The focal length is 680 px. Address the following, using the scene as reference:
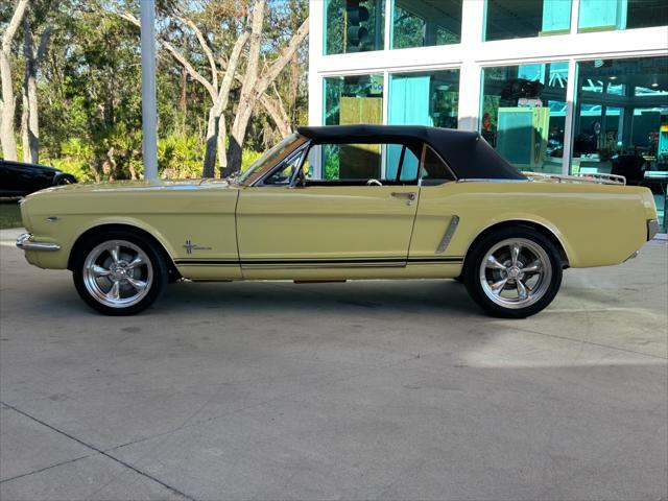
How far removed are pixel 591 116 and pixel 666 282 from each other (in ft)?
15.7

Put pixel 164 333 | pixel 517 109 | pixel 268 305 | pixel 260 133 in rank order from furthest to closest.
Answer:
pixel 260 133 → pixel 517 109 → pixel 268 305 → pixel 164 333

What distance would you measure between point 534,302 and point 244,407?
3.04 m

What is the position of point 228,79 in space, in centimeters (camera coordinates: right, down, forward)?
(-409, -659, 2619)

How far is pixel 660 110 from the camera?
36.6ft

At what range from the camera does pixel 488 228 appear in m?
5.85

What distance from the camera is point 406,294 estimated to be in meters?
6.95

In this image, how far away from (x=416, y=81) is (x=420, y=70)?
25 cm

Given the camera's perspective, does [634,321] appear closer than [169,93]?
Yes

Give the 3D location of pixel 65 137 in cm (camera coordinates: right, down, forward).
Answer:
(-1484, -625, 3744)

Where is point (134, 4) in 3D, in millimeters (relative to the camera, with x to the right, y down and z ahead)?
(-8869, -10906, 30078)

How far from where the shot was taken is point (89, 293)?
232 inches

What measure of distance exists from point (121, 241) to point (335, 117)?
9.06 meters

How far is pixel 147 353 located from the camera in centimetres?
490

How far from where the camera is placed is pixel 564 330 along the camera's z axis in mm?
5637

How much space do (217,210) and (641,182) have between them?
331 inches

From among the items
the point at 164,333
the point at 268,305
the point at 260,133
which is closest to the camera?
the point at 164,333

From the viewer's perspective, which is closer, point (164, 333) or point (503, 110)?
point (164, 333)

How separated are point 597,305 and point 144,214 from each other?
4.34 m

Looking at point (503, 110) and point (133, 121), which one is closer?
point (503, 110)

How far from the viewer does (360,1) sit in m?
14.0

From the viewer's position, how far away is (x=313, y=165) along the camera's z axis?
638 centimetres

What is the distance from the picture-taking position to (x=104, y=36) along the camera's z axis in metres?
31.2
